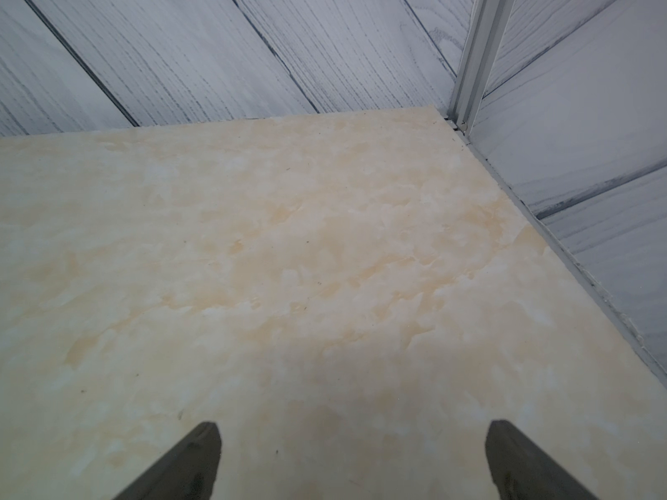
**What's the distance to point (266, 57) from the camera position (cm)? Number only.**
34.1

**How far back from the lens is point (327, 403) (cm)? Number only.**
15.5

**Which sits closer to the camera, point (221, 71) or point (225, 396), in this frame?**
point (225, 396)

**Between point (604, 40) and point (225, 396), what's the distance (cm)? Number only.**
38.6

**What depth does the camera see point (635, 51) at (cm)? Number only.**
20.7

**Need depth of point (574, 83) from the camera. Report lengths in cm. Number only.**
25.4

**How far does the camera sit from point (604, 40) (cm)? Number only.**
22.7

